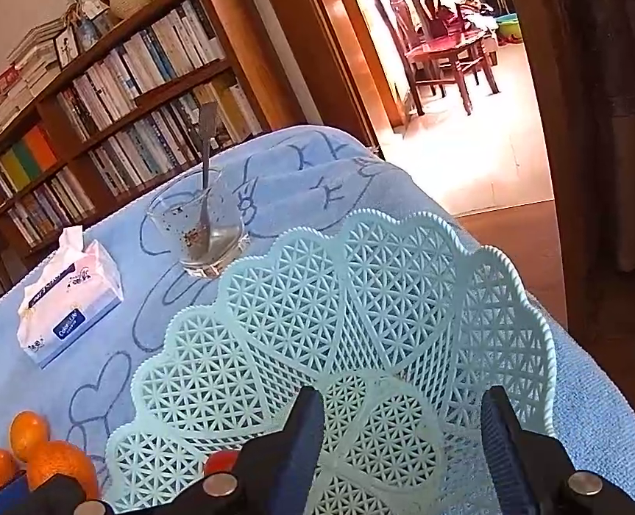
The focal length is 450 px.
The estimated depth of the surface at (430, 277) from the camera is 19.4 centimeters.
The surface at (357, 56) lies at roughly 144.4 centimeters from the camera.
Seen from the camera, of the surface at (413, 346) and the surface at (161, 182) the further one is the surface at (161, 182).
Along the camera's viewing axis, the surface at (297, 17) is 123.0 centimeters out.
